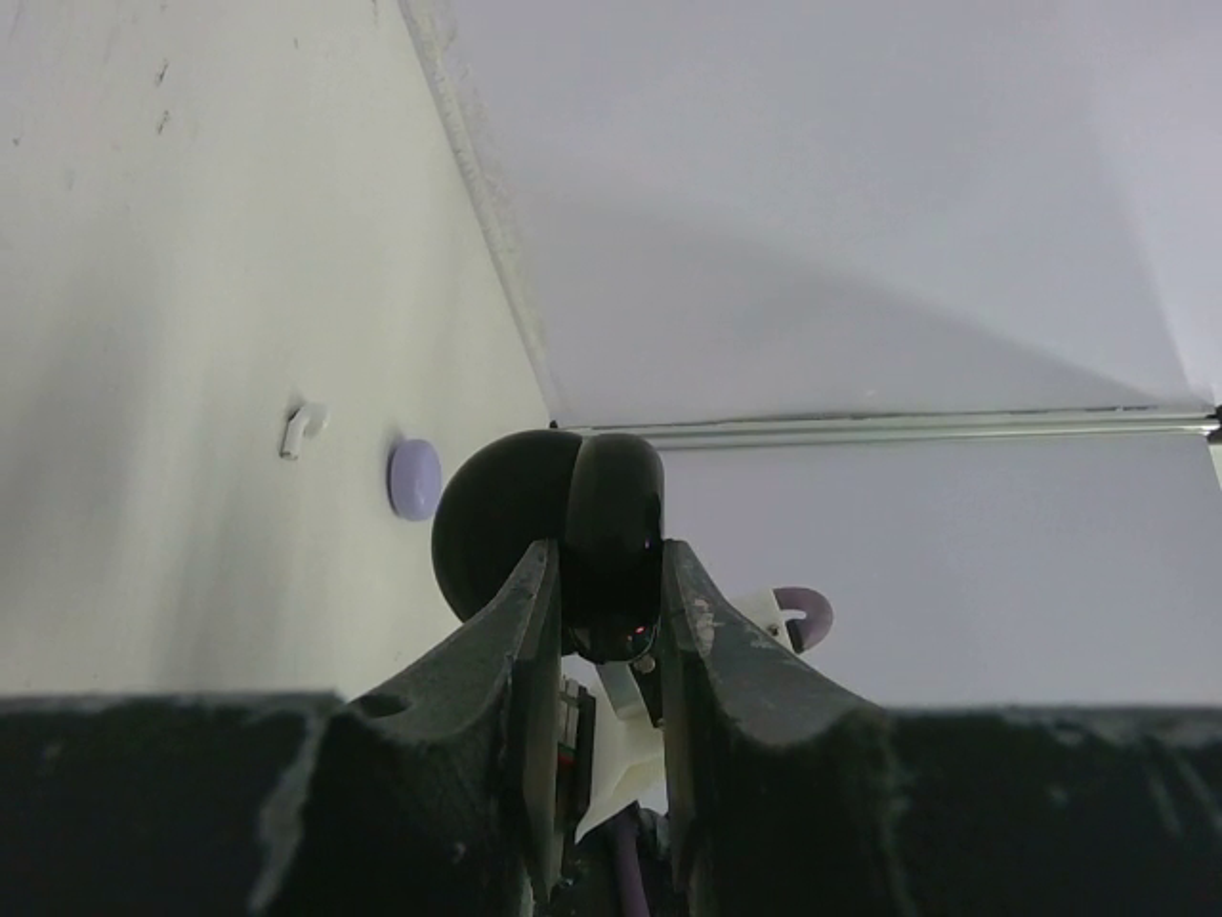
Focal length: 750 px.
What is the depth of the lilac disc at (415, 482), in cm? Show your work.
Physical size ≈ 4.7 cm
Edge pixels: (415, 440), (415, 520)
Size in pixels = 520 - 440 = 80 px
Distance from the camera = focal length · physical size / size in pixels = 750 · 4.7 / 80 = 44.1 cm
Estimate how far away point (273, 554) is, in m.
0.299
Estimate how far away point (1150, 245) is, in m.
0.718
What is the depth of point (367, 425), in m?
0.403
